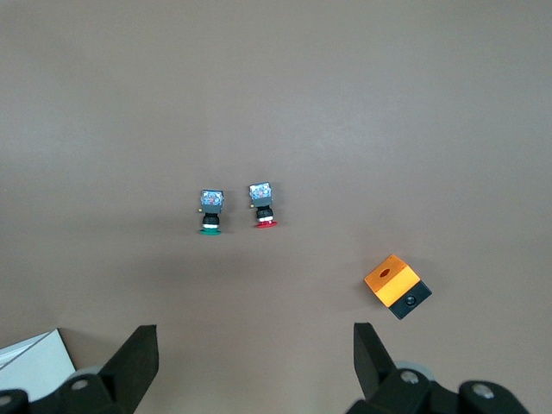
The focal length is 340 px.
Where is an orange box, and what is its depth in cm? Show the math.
Pixel: (392, 279)
Opposite edges: (376, 293), (407, 265)
Size in the image = √((407 − 376)² + (293 − 265)²) = 42 px
True size ≈ 6.9 cm
Distance from the camera = focal length × true size / size in the image = 340 × 6.9 / 42 = 55.9 cm
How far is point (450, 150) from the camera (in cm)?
58.8
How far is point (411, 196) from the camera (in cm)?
59.9
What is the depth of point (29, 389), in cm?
53.3
